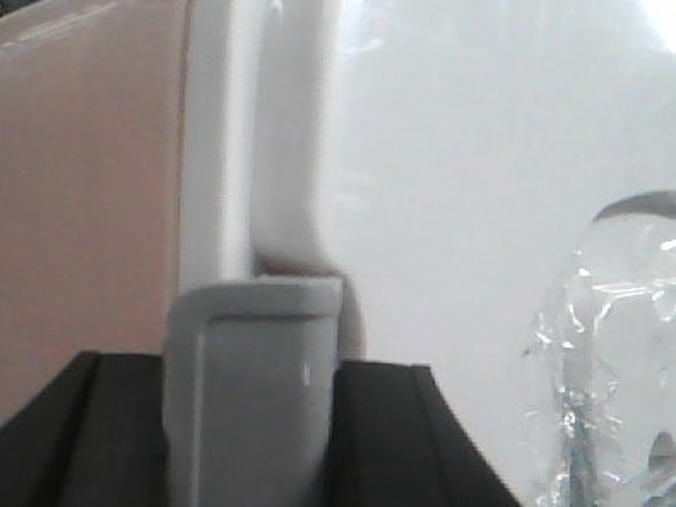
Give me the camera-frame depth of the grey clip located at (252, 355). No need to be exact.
10 cm.
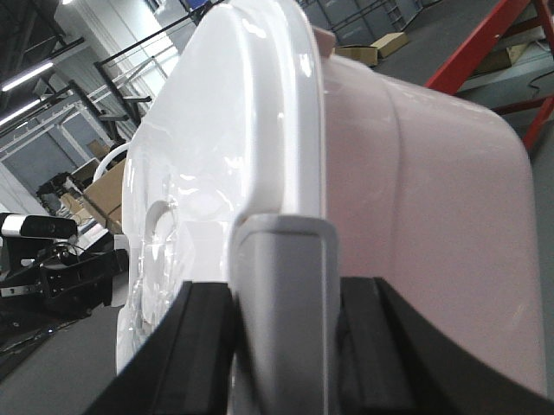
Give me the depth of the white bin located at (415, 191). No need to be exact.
17 cm.
